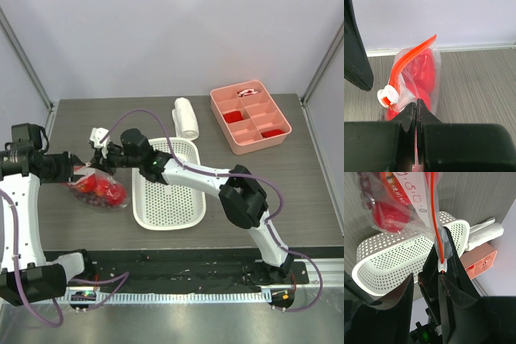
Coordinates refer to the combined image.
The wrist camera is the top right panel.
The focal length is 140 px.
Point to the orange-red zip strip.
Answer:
[412,53]

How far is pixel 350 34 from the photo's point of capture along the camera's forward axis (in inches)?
3.11

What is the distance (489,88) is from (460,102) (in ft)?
0.333

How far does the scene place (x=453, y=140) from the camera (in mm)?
33

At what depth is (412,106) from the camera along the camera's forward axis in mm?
118

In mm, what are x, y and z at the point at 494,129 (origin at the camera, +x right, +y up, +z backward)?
(16, -11, -36)

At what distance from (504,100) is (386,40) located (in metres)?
0.414

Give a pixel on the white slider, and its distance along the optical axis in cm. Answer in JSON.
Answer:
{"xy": [388, 96], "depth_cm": 14.0}

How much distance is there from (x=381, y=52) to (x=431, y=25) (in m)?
0.186

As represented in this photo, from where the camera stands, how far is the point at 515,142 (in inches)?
13.55

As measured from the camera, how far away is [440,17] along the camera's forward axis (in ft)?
1.448

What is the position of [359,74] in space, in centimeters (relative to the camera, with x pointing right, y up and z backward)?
(-4.1, 0.7, -7.9)

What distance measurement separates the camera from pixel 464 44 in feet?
1.817

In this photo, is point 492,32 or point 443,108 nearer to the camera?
point 443,108

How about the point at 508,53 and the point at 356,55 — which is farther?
the point at 508,53

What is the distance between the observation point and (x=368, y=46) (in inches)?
18.82

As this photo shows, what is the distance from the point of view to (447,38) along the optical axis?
516 millimetres

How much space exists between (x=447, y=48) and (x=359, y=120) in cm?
37.2

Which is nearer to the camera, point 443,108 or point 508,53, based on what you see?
point 443,108
